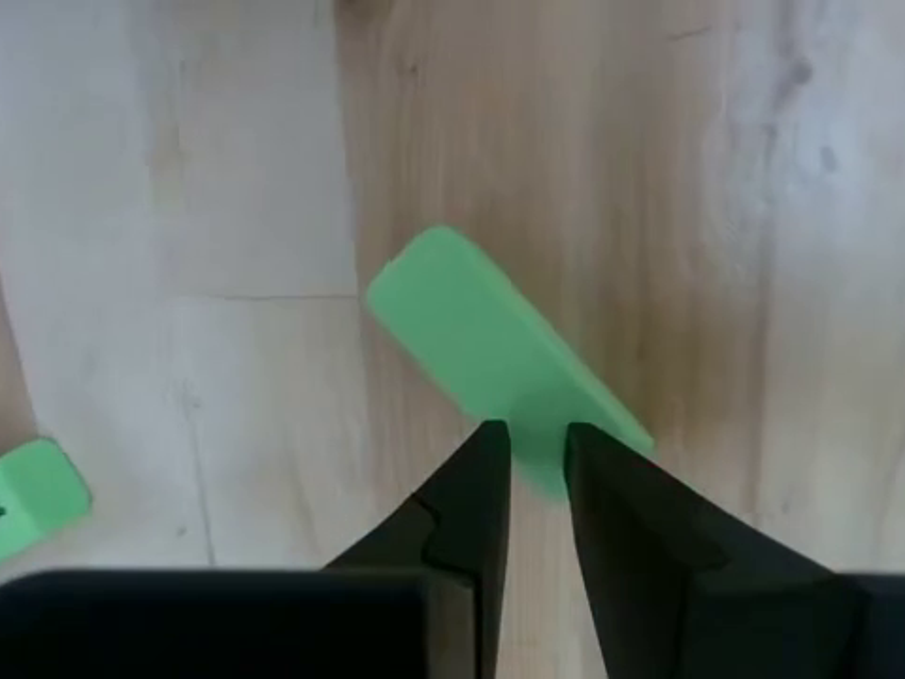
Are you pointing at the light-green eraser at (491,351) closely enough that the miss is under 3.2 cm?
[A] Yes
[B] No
A
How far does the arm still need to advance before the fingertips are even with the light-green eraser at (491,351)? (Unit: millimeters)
6 mm
